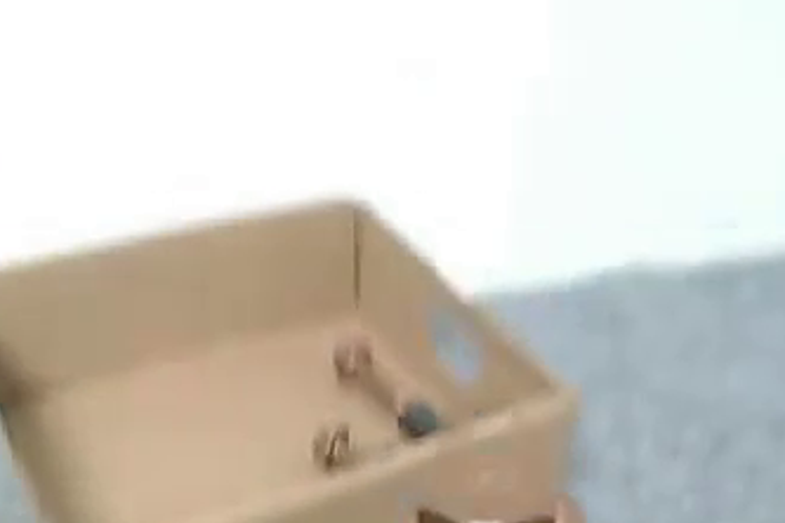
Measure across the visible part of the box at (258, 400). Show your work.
True span ≈ 19.9 cm
Endpoints: (33, 499), (474, 306)
Apparent span = √((474 − 33)² + (499 − 306)²) = 481 px
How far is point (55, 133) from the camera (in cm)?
46.1
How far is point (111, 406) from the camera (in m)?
0.482
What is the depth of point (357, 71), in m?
0.499
